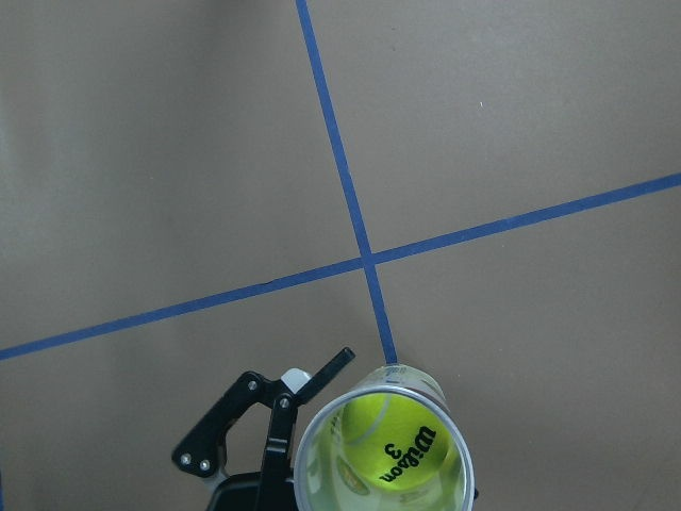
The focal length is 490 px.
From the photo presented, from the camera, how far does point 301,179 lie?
0.455 meters

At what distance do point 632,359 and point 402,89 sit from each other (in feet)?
0.973

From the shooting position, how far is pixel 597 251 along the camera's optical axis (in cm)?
40.0

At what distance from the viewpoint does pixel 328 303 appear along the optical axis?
435mm

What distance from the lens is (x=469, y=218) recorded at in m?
0.422

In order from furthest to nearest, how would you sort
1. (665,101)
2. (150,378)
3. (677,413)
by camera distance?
1. (150,378)
2. (665,101)
3. (677,413)

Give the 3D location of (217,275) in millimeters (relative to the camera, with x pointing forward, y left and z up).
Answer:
(458, 115, -20)

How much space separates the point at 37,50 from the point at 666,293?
654mm

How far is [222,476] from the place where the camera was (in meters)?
0.257

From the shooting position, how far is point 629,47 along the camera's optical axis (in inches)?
16.40

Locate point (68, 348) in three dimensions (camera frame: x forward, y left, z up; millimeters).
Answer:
(477, 265, -93)

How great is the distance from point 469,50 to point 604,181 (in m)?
0.165

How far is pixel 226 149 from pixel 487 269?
0.267 meters

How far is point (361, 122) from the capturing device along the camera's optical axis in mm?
452

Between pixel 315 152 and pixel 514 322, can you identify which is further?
pixel 315 152

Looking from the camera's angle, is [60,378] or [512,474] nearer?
[512,474]

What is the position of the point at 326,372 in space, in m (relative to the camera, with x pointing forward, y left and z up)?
(0.262, 0.008, -0.063)

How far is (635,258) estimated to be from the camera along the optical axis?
394 mm

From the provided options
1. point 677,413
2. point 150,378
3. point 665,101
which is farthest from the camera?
point 150,378

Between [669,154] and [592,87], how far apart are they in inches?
3.29

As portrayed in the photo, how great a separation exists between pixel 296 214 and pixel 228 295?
3.85 inches

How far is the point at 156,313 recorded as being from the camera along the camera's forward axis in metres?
0.465

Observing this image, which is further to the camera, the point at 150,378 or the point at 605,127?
the point at 150,378
